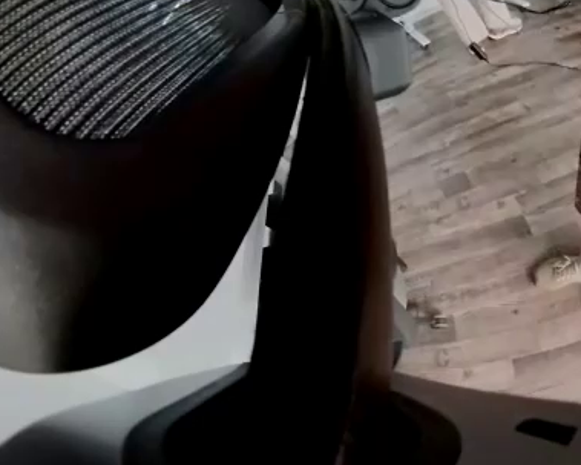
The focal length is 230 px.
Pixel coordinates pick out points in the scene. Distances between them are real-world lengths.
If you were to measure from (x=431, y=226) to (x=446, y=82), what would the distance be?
1044 millimetres

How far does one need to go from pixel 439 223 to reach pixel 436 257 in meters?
0.161

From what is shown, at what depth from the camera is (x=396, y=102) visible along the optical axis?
1.416m

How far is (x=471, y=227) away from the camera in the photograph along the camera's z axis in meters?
0.832

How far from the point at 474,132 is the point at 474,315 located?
903 millimetres

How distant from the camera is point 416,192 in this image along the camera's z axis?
1069mm

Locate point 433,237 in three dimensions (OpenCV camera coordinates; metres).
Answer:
(0.628, 0.011, 0.930)

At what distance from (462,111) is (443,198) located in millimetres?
589

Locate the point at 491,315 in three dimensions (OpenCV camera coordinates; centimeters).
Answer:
(73.6, 28.6, 65.6)

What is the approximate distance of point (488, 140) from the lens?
90.6cm

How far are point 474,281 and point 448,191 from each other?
439 mm

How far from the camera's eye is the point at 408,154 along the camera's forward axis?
1.191 m

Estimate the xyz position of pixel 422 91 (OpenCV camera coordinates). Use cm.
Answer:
(85.8, -94.4, 130.1)

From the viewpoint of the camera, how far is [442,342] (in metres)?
0.726

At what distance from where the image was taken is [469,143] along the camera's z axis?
0.968 meters

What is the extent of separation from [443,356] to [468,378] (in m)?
0.121

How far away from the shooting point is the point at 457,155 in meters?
0.991

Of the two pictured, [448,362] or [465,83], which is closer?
[448,362]

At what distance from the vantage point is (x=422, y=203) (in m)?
1.025
